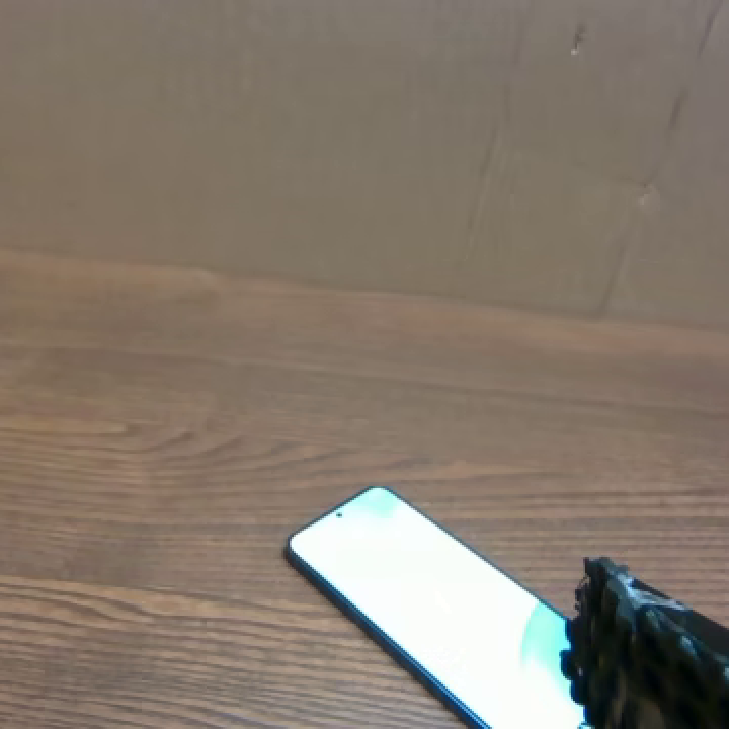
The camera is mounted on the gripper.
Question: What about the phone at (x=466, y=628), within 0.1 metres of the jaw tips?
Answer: no

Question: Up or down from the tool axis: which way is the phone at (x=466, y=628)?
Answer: down

